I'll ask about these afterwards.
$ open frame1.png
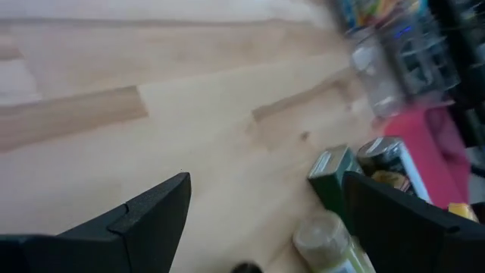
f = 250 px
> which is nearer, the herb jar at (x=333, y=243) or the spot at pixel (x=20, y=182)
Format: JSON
{"estimate": "spot at pixel (x=20, y=182)"}
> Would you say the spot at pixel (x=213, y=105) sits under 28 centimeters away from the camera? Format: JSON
{"estimate": true}
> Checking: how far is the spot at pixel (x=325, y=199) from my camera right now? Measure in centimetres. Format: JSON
{"estimate_cm": 25.7}
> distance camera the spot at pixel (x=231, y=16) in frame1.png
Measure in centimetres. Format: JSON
{"estimate_cm": 25.5}
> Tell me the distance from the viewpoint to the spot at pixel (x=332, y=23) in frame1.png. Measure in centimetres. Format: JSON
{"estimate_cm": 43.8}
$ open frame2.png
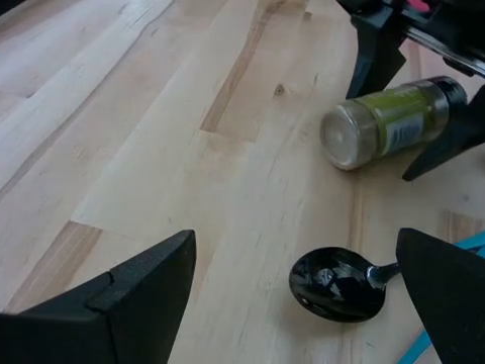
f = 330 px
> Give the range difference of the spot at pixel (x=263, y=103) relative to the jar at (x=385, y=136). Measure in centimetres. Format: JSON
{"estimate_cm": 6.7}
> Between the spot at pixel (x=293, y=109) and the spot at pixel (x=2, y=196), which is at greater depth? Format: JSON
{"estimate": "spot at pixel (x=293, y=109)"}
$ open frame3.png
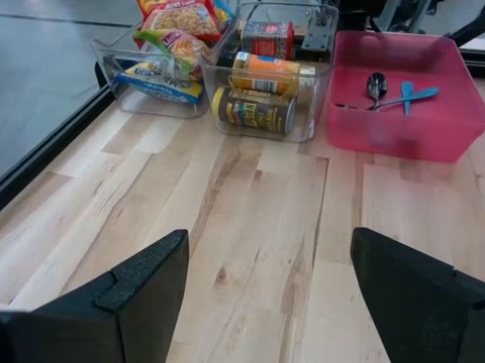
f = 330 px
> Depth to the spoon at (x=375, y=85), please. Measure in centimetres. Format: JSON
{"estimate_cm": 52.1}
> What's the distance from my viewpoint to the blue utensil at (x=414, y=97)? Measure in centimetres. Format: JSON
{"estimate_cm": 50.9}
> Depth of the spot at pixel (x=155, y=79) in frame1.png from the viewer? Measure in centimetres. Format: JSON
{"estimate_cm": 17.7}
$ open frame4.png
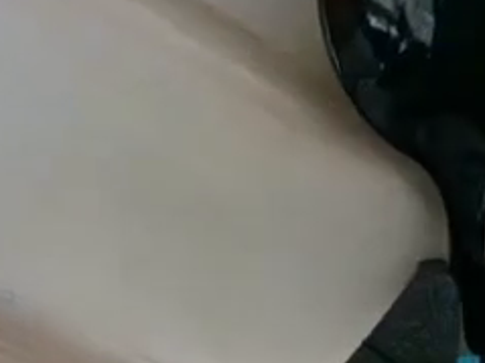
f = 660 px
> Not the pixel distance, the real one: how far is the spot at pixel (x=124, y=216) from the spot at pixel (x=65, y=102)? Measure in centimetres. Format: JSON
{"estimate_cm": 1.9}
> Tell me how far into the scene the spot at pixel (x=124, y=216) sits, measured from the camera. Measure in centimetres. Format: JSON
{"estimate_cm": 10.8}
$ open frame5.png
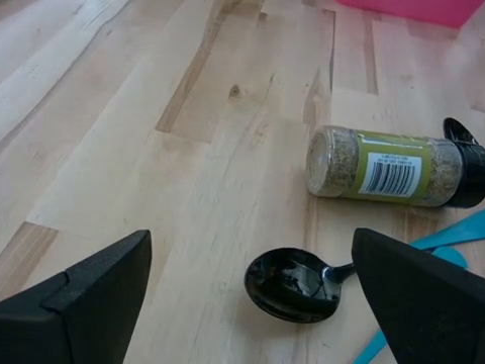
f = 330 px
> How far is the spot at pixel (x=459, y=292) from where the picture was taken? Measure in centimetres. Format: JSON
{"estimate_cm": 6.7}
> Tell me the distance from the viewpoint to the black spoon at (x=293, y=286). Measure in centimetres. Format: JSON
{"estimate_cm": 15.7}
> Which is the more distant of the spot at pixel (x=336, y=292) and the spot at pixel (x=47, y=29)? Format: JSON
{"estimate": "spot at pixel (x=47, y=29)"}
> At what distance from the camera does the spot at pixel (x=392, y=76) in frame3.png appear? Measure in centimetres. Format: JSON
{"estimate_cm": 57.3}
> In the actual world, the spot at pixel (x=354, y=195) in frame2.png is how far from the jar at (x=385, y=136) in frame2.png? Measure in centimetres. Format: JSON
{"estimate_cm": 4.3}
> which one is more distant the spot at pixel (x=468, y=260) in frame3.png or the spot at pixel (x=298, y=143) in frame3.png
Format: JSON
{"estimate": "spot at pixel (x=298, y=143) in frame3.png"}
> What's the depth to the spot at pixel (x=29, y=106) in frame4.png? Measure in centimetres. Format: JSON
{"estimate_cm": 10.3}
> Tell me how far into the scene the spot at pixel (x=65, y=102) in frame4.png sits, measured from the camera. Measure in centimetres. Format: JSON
{"estimate_cm": 10.2}
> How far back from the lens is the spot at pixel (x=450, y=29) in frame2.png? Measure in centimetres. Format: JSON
{"estimate_cm": 19.6}
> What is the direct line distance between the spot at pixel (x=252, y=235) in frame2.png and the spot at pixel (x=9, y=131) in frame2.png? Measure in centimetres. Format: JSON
{"estimate_cm": 18.4}
